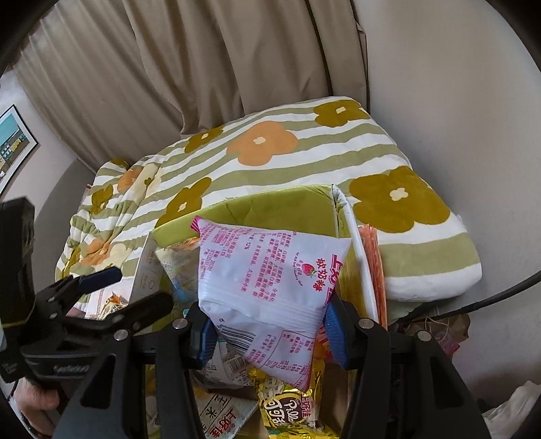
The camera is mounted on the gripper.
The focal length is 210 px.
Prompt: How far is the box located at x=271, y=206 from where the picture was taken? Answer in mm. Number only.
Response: 233

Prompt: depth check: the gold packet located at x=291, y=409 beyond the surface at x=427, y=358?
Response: Yes.

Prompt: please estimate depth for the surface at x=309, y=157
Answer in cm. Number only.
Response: 69.3

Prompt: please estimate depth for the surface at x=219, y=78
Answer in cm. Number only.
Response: 91.3

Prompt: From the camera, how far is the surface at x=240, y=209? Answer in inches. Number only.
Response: 9.4

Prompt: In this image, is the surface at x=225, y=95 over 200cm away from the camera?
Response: No.

